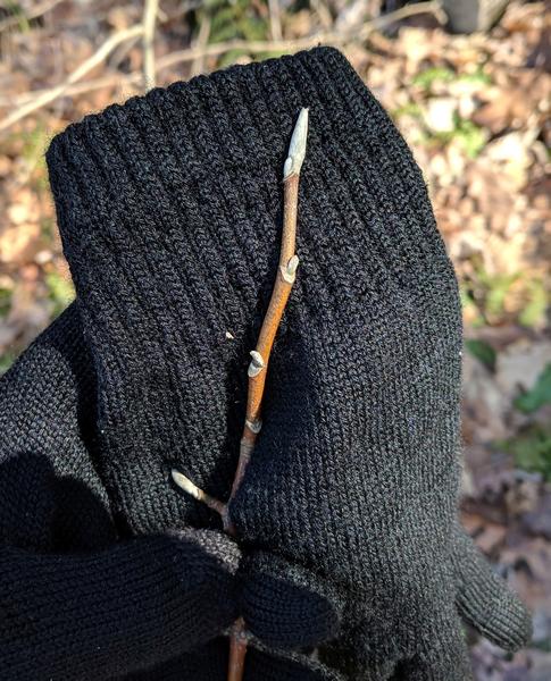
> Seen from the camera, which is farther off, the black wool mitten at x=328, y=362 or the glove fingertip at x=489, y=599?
That's the glove fingertip.
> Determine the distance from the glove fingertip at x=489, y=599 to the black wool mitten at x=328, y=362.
Roughly 10.1 cm in a straight line.
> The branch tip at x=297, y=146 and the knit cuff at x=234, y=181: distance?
Around 1.7 cm, point to point.
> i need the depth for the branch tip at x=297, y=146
Roughly 26.2 cm.
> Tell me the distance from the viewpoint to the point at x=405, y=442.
Roughly 27.5 cm from the viewpoint.
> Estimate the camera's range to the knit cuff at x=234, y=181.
Depth: 26.6 cm.
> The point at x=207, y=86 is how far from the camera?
Approximately 26.6 cm.
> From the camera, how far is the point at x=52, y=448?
The depth is 28.2 cm.
